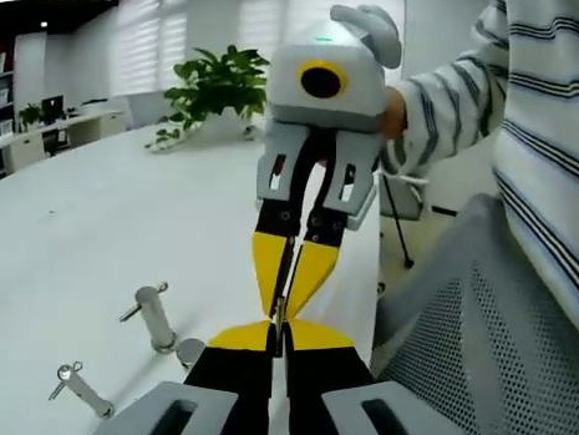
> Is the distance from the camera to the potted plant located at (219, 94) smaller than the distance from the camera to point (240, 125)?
yes
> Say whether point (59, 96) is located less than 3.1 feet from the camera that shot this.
no
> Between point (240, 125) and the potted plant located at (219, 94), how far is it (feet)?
roughly 0.6 feet
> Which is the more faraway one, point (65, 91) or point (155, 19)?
Point (65, 91), it's more distant.
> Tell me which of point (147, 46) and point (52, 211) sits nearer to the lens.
Pretty sure it's point (52, 211).
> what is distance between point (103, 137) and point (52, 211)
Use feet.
Around 9.3 feet.
